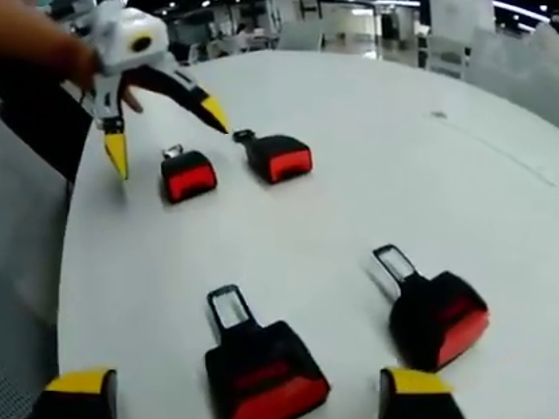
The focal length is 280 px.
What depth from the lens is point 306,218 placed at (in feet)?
0.760

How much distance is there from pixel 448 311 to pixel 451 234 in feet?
0.352

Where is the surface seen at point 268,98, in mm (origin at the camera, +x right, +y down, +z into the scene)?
(-16, -233, 563)

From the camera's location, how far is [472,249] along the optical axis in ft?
0.628

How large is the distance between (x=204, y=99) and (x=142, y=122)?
1.149 ft

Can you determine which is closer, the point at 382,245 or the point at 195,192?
the point at 382,245

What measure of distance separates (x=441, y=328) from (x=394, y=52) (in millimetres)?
6074

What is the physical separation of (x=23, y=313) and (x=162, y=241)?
0.479 ft

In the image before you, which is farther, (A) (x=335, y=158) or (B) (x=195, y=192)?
(A) (x=335, y=158)

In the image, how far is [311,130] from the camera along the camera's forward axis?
0.391 metres

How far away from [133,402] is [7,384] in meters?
0.093

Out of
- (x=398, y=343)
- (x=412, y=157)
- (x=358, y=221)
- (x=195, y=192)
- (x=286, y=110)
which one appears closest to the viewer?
(x=398, y=343)

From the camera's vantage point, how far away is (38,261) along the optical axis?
218 mm

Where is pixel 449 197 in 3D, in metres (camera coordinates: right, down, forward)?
(0.171, -0.018, 0.248)

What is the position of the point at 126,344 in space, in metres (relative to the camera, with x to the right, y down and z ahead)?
(-0.094, 0.083, 0.143)

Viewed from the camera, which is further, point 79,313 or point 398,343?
point 79,313

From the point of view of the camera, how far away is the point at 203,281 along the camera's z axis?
0.184 meters

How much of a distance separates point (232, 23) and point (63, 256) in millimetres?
6401

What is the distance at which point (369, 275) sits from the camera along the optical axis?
181 mm

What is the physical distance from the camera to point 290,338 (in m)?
0.120

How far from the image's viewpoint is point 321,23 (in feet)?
4.670

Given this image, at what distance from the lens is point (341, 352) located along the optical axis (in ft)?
0.451

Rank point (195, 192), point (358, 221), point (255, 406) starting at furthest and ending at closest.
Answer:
point (195, 192) > point (358, 221) > point (255, 406)
